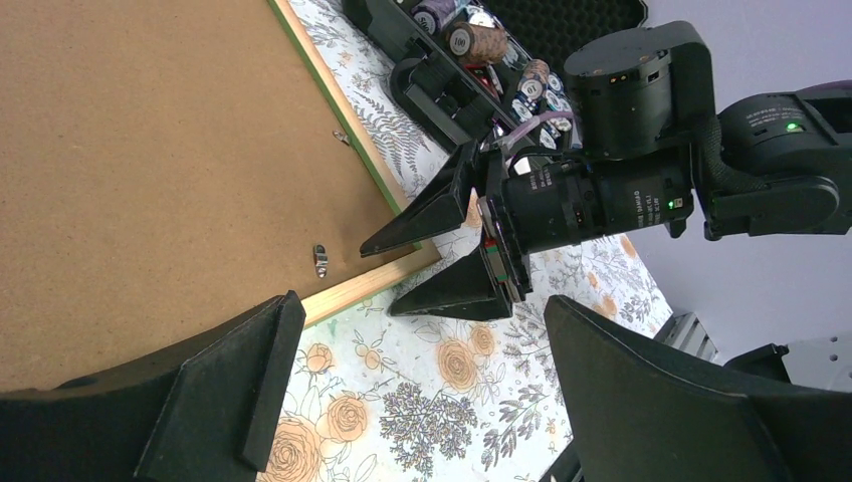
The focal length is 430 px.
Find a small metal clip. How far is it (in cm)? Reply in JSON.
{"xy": [320, 259], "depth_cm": 28.7}
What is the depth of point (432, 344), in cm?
33.0
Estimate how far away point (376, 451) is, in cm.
26.1
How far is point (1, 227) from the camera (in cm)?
19.0
